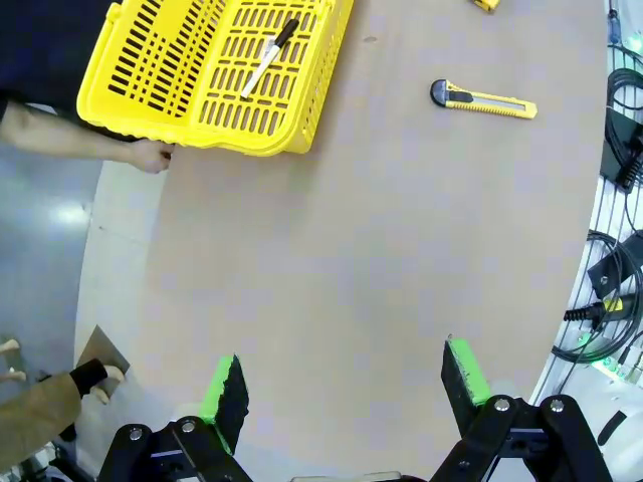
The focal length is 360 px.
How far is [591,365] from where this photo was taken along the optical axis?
1.612ft

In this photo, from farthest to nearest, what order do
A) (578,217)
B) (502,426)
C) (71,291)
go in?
(71,291), (578,217), (502,426)

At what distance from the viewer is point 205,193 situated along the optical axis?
492 mm

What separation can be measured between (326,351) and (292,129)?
0.991 ft

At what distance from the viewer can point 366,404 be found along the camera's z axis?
0.457 meters

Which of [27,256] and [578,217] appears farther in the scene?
[27,256]

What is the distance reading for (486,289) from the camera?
423mm

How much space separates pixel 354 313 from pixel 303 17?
41.9cm

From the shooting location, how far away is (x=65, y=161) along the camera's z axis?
65.28 inches

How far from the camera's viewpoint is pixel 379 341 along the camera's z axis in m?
0.452

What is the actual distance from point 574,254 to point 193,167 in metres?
0.540

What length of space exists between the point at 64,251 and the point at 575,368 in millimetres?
2189

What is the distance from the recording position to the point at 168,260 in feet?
1.665

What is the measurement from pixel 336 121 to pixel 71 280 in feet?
6.068

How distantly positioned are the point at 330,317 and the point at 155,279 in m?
0.271

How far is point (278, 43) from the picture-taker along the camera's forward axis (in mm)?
447

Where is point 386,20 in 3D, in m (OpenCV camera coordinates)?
(0.093, -0.309, 0.435)

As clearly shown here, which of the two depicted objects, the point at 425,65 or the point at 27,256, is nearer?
the point at 425,65

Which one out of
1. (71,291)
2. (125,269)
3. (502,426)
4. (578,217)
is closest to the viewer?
(502,426)

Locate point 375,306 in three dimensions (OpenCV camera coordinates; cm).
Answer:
(7.0, 8.1, 45.2)

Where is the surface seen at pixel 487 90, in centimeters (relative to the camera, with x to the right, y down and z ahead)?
(22.1, -19.9, 41.4)

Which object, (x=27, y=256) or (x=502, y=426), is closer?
(x=502, y=426)

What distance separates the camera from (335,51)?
1.373 feet
